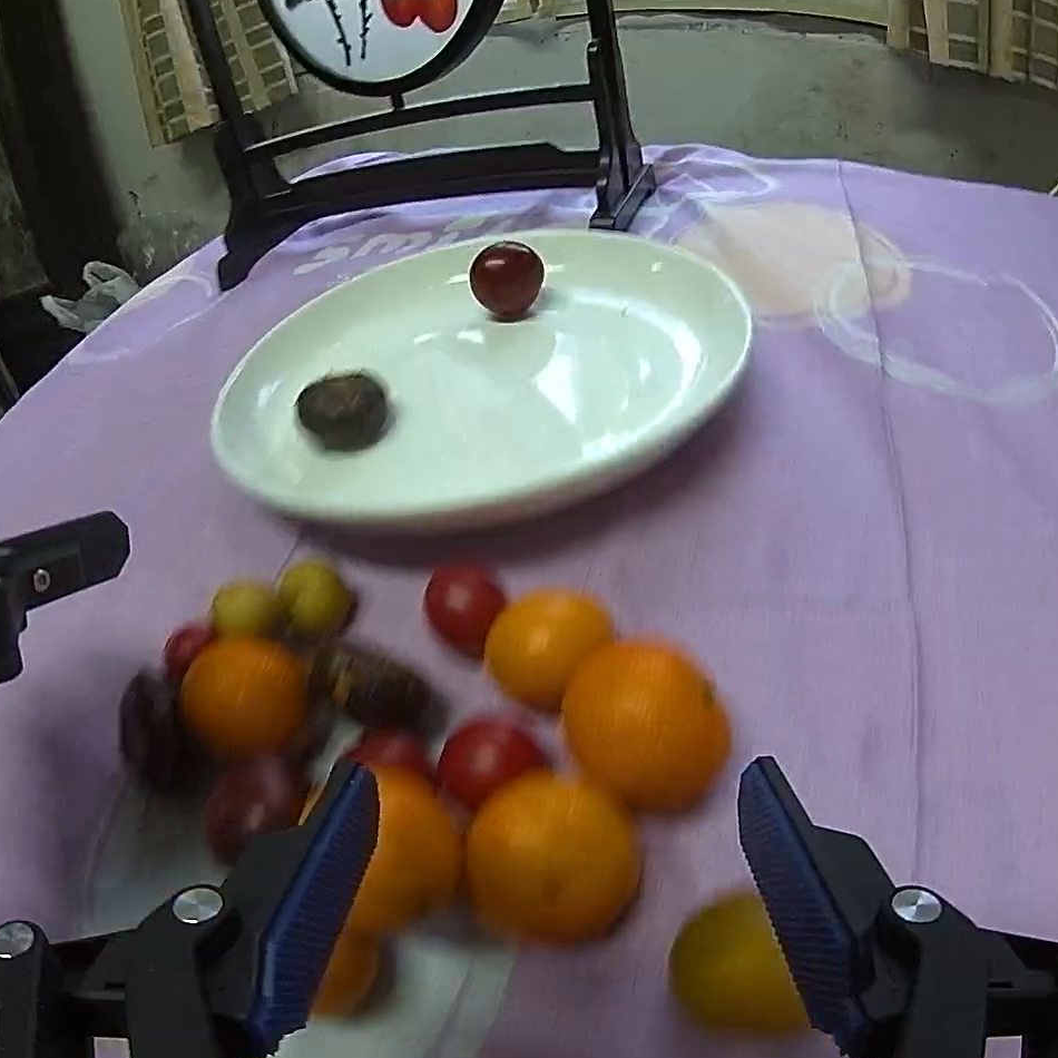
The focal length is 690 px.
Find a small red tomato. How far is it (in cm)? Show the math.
Pixel: (467, 597)
Edge pixels: (444, 640), (479, 567)
Size in the image = √((479 - 444)² + (640 - 567)²) = 81 px
True size ≈ 2.6 cm
Distance from the camera = focal length · true size / size in the image = 690 · 2.6 / 81 = 22.1 cm
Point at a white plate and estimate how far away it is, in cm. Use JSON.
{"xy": [510, 421], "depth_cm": 29.7}
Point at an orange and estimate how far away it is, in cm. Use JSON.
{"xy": [554, 859], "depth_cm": 14.4}
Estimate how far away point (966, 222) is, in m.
0.378
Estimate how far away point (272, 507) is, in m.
0.290
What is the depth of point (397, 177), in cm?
48.0
